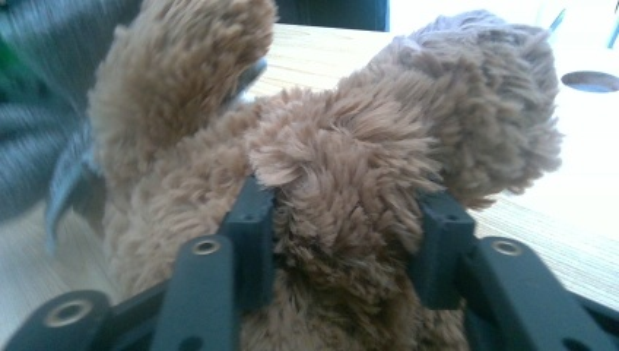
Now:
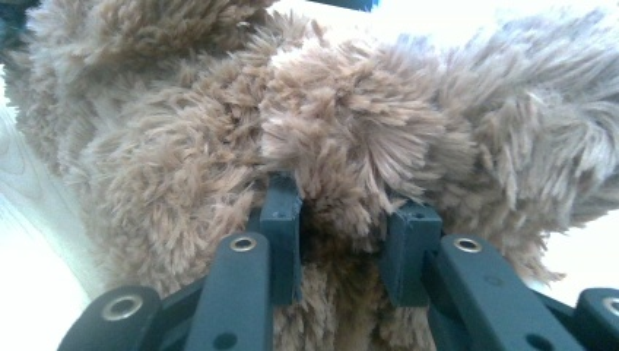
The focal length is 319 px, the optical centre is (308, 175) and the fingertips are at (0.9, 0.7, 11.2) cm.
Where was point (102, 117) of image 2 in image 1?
[135, 210]
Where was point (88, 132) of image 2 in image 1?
[125, 225]
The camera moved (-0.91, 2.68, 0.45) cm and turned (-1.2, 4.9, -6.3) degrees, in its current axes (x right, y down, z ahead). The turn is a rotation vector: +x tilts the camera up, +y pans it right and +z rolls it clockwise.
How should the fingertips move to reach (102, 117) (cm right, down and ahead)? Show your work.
Same point in image 1: (135, 210)
Lens distortion: small
With the camera's turn undone = (135, 210) rotated by (1.2, -4.9, 6.3) degrees = (96, 183)
Parallax in y = 183 - 117 = 66 px
Pixels from centre = 183 - 175 = 8 px
Depth = (focal length * move down - pixels from centre * move ahead) / parallax = (319 * 2.68 - 8 * 0.45) / 66 = (854.92 - 3.6) / 66 = 851.32 / 66 = 12.9 cm
Right of the camera = (x - centre x) * depth / focal length = (102 - 308) * 12.9 / 319 = -8.3 cm
Down from the camera = (y - centre y) * depth / focal length = (117 - 175) * 12.9 / 319 = -2.3 cm
Offset = (right, down, depth) - fingertips = (-8.3, -2.3, 12.9) - (0.9, 0.7, 11.2) = (-9.2, -3.0, 1.7) cm
Would closing now pinch that exact spot? no
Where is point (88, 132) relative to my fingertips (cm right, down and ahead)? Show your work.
Same point in image 1: (125, 225)
Lens distortion: small
With the camera's turn undone = (125, 225) rotated by (1.2, -4.9, 6.3) degrees = (83, 198)
Parallax in y = 198 - 132 = 66 px
Pixels from centre = 198 - 175 = 23 px
Depth = (focal length * move down - pixels from centre * move ahead) / parallax = (319 * 2.68 - 23 * 0.45) / 66 = (854.92 - 10.35) / 66 = 844.57 / 66 = 12.8 cm
Right of the camera: about -9.0 cm
Down from the camera: about -1.7 cm
Offset = (right, down, depth) - fingertips = (-9.0, -1.7, 12.8) - (0.9, 0.7, 11.2) = (-9.9, -2.4, 1.6) cm
Would closing now pinch that exact spot? no
